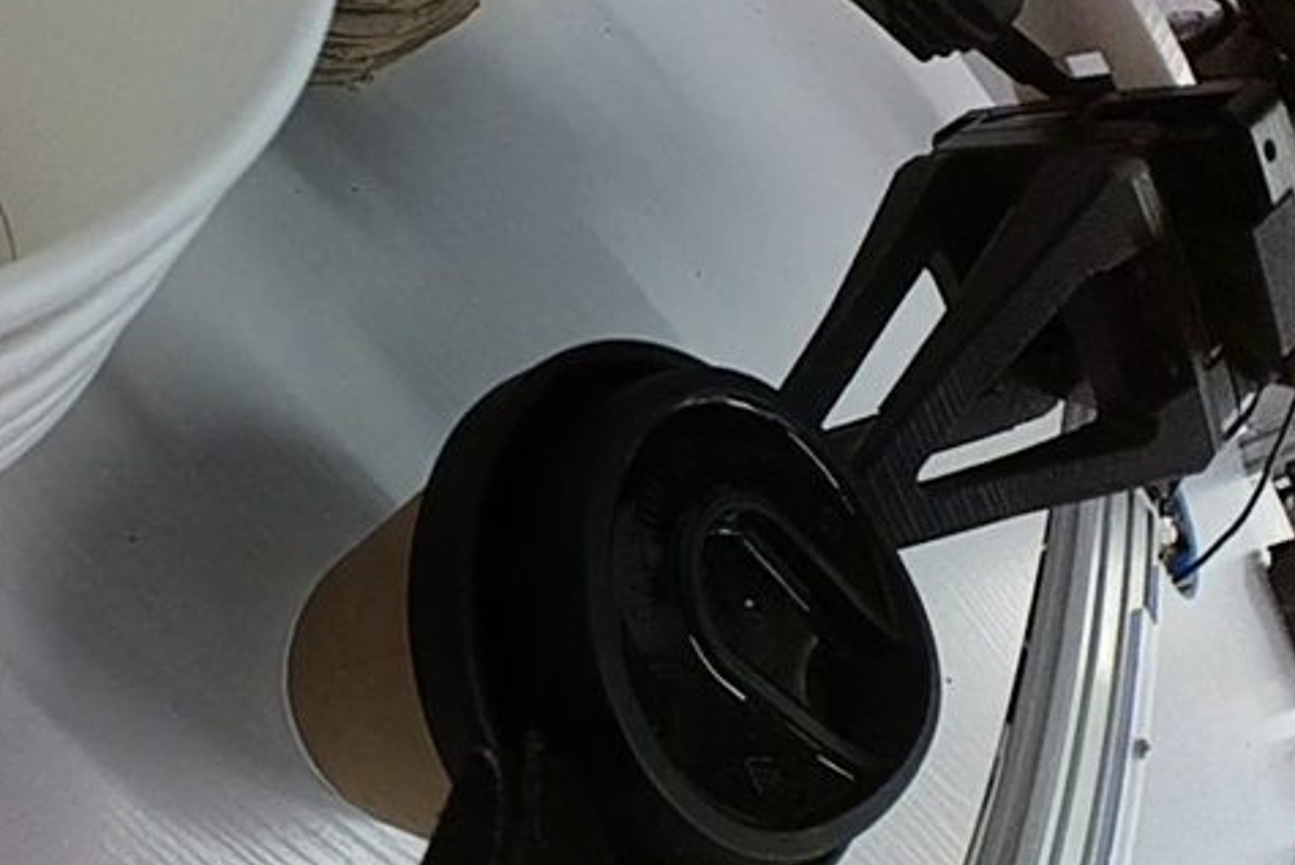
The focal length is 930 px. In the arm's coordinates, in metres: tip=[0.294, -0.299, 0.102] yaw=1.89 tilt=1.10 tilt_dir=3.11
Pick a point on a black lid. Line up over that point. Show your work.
Black lid: pixel (652, 582)
Going straight down, the gripper lands at: (241, 789)
Error right in the image ≈ 0.017 m
Error up in the image ≈ 0.025 m
Image right, in the arm's axes = (cos(yaw), sin(yaw)) = (cos(1.89), sin(1.89)) = (-0.314, 0.949)
Image up, in the arm's axes = (-sin(yaw), cos(yaw)) = (-0.949, -0.314)
Move = error right × image right + error up × image up = 0.017 × (-0.314, 0.949) + 0.025 × (-0.949, -0.314) = (-0.029, 0.008) m
New position = tip + move = (0.294, -0.299) + (-0.029, 0.008) = (0.265, -0.291) m
Length of the move = √((-0.029)² + 0.008²) = 0.030 m
Already lined up (within 0.02 m)? 0.030 ≥ 0.02, so no
